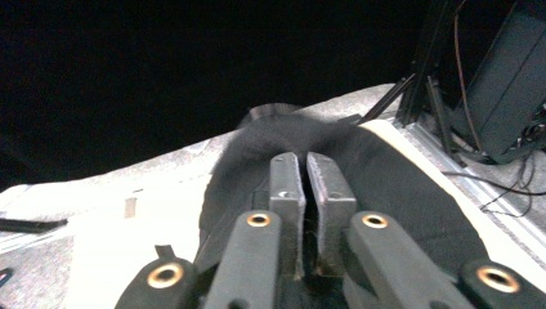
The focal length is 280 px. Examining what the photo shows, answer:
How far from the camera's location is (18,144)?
1.000m

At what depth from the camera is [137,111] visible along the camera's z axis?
3.479 feet

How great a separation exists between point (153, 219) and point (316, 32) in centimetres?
92.4

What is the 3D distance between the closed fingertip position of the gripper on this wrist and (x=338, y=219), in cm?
3.9

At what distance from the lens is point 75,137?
1048mm

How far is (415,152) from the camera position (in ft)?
1.646

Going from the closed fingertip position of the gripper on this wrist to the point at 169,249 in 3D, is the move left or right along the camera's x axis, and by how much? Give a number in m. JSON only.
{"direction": "left", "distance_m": 0.165}

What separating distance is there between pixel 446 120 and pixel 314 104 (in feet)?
1.979

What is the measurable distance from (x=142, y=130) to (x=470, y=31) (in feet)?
4.385

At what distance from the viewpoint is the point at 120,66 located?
928 mm

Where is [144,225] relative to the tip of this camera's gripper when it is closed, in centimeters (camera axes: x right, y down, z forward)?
(-21.7, 11.1, 34.3)

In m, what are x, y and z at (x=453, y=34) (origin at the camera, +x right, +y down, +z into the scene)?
(0.718, -0.476, 1.099)

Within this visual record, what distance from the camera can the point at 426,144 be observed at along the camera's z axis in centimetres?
134.1

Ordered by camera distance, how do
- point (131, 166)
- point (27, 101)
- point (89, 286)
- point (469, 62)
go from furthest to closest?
point (131, 166)
point (469, 62)
point (27, 101)
point (89, 286)

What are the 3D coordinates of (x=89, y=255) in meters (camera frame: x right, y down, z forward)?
(-0.283, 0.157, 0.429)

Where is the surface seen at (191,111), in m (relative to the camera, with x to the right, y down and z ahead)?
(-0.332, -0.175, 1.142)

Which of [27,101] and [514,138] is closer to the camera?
[27,101]

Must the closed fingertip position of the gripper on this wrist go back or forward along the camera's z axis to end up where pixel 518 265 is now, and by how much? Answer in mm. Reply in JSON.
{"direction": "forward", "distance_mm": 249}

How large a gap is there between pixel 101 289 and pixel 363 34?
1191 millimetres

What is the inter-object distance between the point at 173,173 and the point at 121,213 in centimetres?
76.0

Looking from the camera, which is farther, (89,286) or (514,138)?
(514,138)

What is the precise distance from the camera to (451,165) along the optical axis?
124.9cm

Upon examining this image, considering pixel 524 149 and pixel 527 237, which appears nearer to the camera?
pixel 527 237

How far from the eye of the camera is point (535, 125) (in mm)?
1139

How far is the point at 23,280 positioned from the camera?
1069 millimetres

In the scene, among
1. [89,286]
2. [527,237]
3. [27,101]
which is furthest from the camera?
[527,237]

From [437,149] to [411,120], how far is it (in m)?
0.199
